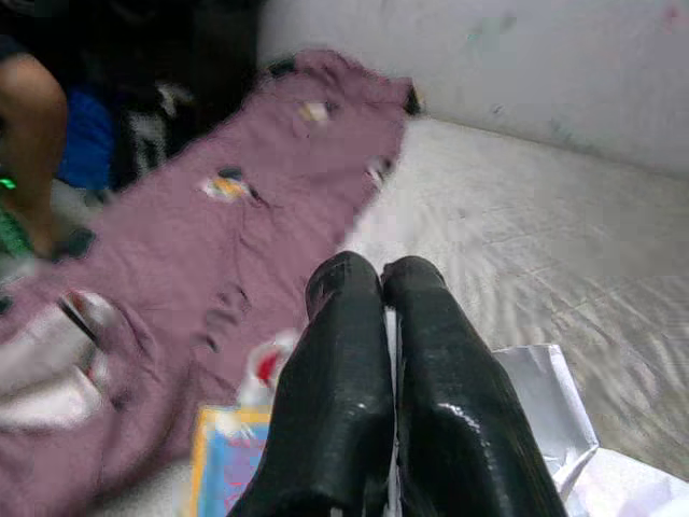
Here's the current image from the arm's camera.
Prompt: What's the z-distance of the spot at [381, 242] from the camera? (in cm) Reply in plain English.
Response: I'd say 72.1 cm.

Prompt: What depth would a depth sensor at the camera report for the spot at [615, 275]? (in cm) Reply in plain English.
Response: Approximately 77.1 cm.

Prompt: How far into the scene is the spot at [99, 427], counting from the camera? (in cm) Reply in plain English.
Response: Roughly 37.2 cm from the viewpoint.

Prompt: Give me the direct distance from the spot at [230, 290] to the spot at [492, 307]. (in cm) Reply in plain English.
Response: Roughly 36.9 cm.

Prompt: Find the distance between the spot at [680, 325] and the camera. (in cm) Reply in plain English.
Response: 68.5 cm.

